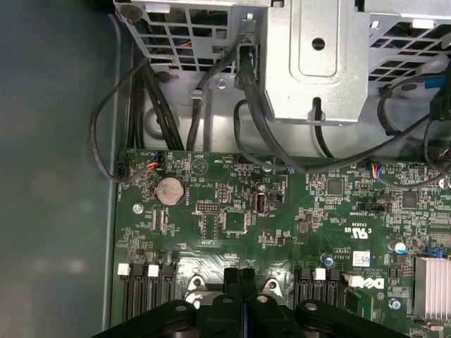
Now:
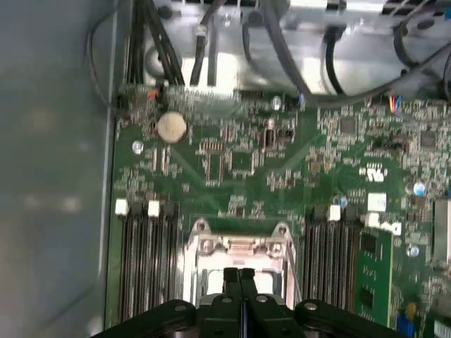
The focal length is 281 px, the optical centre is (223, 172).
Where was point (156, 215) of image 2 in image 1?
[156, 274]
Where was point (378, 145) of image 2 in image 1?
[363, 206]
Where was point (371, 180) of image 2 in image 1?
[356, 238]
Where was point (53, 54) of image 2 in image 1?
[61, 155]
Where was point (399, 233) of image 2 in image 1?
[382, 287]
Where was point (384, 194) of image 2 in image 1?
[368, 251]
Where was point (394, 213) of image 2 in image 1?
[377, 268]
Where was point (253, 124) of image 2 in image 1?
[246, 187]
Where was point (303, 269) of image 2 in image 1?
hidden
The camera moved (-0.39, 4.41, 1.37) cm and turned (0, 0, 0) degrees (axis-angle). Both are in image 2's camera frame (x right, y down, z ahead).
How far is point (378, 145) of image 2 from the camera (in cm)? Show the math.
Same point in image 1: (363, 206)
Lens distortion: small
Without the rotation = (363, 206) rotated by (0, 0, 0) degrees = (363, 206)
Parallax in y = 206 - 145 = 61 px
Pixels from centre = 206 - 172 = 34 px
Depth = (focal length * move down - pixels from centre * move ahead) / parallax = (281 * 4.41 - 34 * 1.37) / 61 = (1239.21 - 46.58) / 61 = 1192.63 / 61 = 19.6 cm
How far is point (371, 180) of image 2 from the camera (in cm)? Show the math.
Same point in image 1: (356, 238)
Lens distortion: small
Without the rotation = (356, 238) rotated by (0, 0, 0) degrees = (356, 238)
Parallax in y = 238 - 180 = 58 px
Pixels from centre = 238 - 172 = 66 px
Depth = (focal length * move down - pixels from centre * move ahead) / parallax = (281 * 4.41 - 66 * 1.37) / 58 = (1239.21 - 90.42) / 58 = 1148.79 / 58 = 19.8 cm
